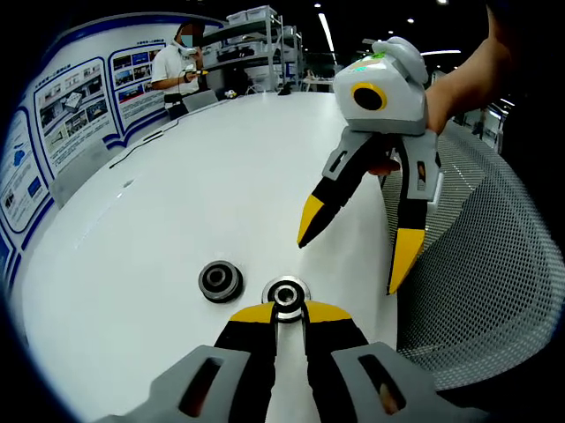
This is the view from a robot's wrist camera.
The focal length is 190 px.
Input: So which is further, pixel [429, 114] or pixel [292, 131]?
Output: pixel [292, 131]
Input: What's the depth of pixel [290, 97] in this frame (inches)?
Output: about 41.5 inches
Input: quick q: pixel [173, 322] under 10 inches from the cam? True or false?
Output: true
Input: Find the depth of pixel [304, 258]. Give it in inches.
Output: about 7.8 inches
Input: How far back from the lens is pixel [326, 102] (inches)?
Output: about 34.5 inches
Input: How far from the camera would you say pixel [217, 223] is (inches)?
Output: about 9.6 inches
